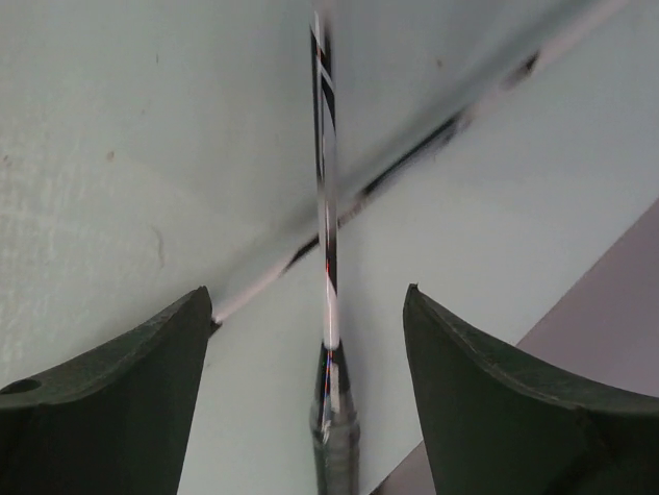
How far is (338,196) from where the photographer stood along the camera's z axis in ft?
0.581

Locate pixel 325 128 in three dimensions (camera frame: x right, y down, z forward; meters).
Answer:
(-0.002, -0.042, 0.160)

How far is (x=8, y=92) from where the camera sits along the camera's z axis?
5.03 inches

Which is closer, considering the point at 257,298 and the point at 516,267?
the point at 257,298

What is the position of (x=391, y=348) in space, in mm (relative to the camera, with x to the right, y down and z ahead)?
(33, 54, 242)

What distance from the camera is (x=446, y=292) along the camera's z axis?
0.226 metres

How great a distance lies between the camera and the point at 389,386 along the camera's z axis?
0.261 m

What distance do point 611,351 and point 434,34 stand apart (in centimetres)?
22.4

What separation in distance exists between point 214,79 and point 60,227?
0.077 metres

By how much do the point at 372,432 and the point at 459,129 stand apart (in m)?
0.201

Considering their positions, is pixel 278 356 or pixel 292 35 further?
pixel 278 356

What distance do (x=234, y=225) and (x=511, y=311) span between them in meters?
0.160

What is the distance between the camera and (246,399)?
0.238 metres

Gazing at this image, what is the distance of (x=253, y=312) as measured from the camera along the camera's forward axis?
20.2cm

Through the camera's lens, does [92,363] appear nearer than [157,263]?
Yes

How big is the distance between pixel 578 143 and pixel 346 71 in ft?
0.354

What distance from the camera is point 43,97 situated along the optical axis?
0.429ft

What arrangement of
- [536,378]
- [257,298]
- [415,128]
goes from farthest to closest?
[257,298], [415,128], [536,378]

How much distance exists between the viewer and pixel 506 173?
0.626ft

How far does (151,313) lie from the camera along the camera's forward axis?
18.9 centimetres

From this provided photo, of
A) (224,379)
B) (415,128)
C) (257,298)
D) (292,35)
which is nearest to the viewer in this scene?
(292,35)

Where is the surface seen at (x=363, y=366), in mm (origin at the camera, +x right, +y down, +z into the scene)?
(18, 64, 245)

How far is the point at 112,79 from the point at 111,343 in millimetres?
83
